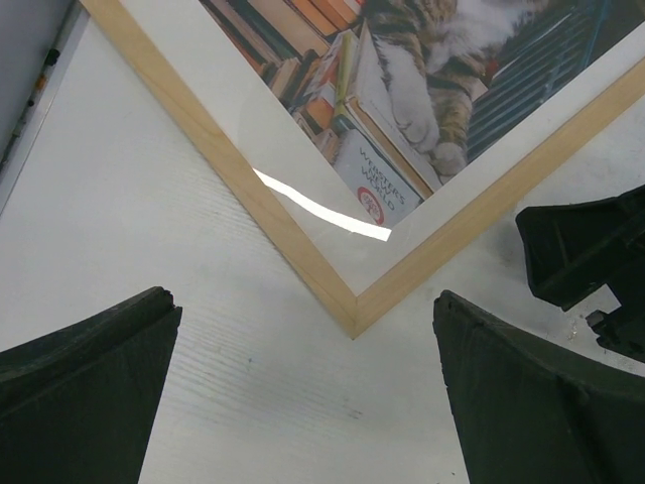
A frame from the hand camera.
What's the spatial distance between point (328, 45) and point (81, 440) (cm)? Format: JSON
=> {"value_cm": 30.1}
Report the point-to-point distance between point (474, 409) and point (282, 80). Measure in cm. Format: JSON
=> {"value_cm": 27.0}
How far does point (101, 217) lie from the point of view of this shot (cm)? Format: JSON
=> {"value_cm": 30.6}
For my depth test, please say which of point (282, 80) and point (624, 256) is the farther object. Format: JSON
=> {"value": "point (282, 80)"}
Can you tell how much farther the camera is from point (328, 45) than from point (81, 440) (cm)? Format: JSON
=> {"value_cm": 23.1}
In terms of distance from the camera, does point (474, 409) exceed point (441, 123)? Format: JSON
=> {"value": false}
